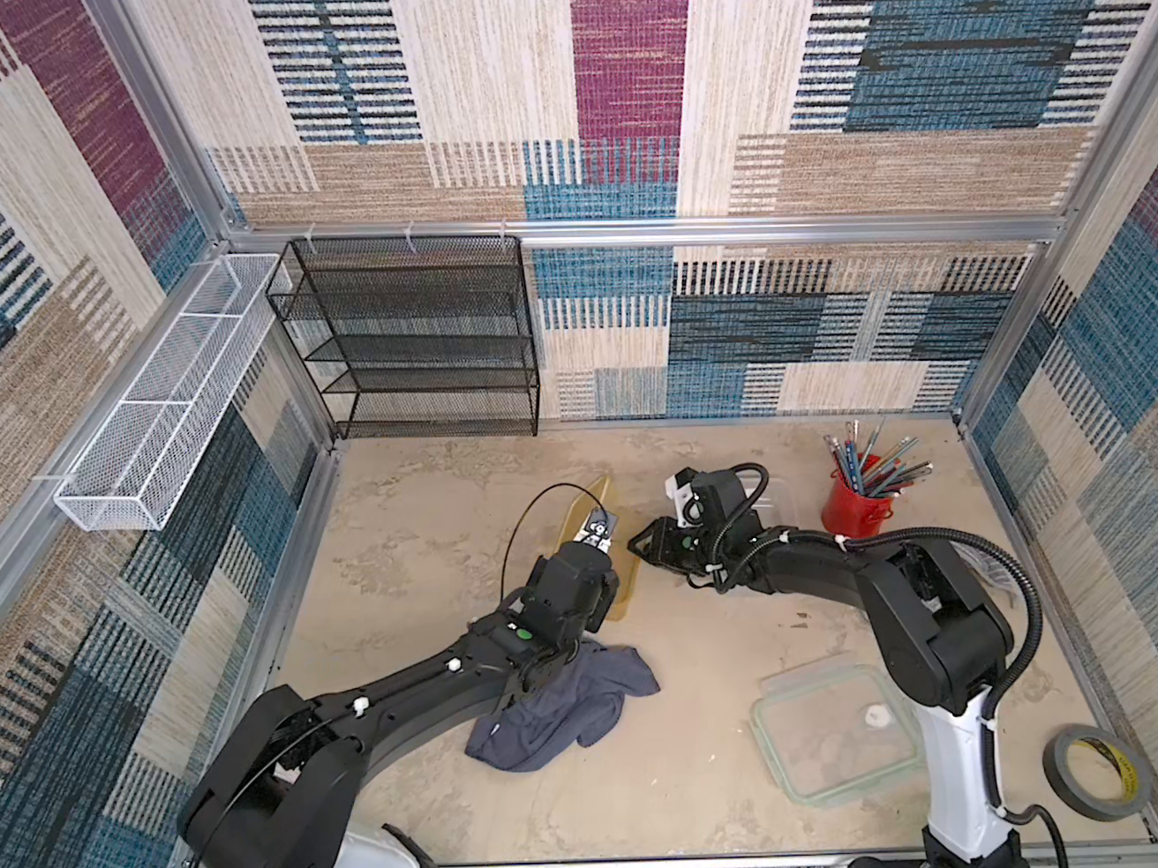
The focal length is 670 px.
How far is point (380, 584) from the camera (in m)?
1.026
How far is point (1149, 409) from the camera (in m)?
0.839
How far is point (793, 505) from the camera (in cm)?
103.7
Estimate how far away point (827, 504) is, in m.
1.081
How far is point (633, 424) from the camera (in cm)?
126.5
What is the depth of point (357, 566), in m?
1.052
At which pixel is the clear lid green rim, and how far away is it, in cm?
(826, 729), 87.9 cm
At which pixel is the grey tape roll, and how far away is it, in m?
(1059, 744), 0.837 m
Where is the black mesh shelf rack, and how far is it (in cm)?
(402, 335), 111.7 cm
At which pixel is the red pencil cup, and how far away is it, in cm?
(850, 512), 103.6 cm
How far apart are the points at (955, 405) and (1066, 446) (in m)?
0.275
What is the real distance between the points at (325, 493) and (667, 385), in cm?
63.3
